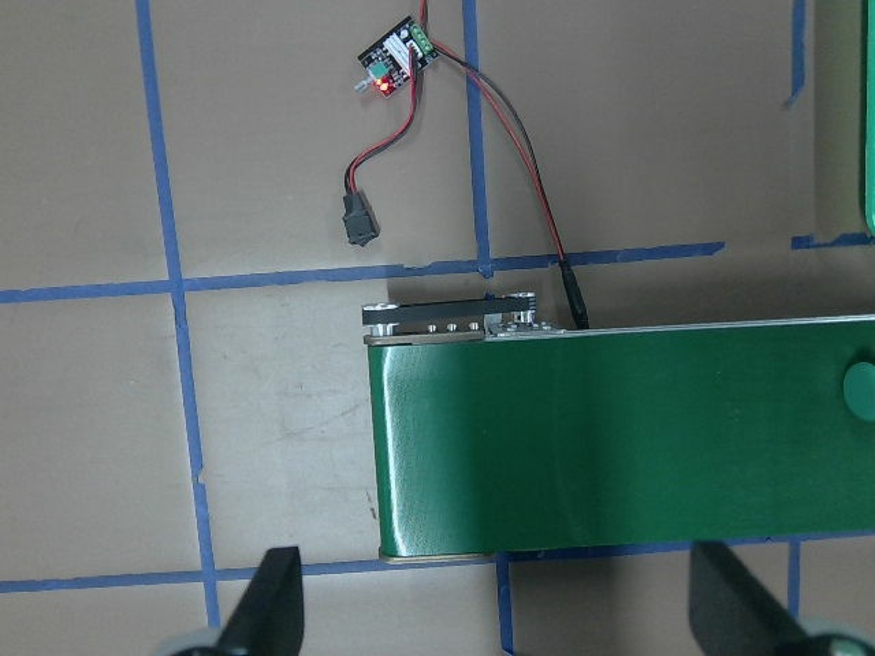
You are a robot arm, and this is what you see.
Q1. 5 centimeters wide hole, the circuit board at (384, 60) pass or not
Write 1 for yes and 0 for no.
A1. 1

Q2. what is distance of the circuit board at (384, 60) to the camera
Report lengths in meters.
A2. Around 0.466 meters.

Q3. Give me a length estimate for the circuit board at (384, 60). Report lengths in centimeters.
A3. Around 5.2 centimeters.

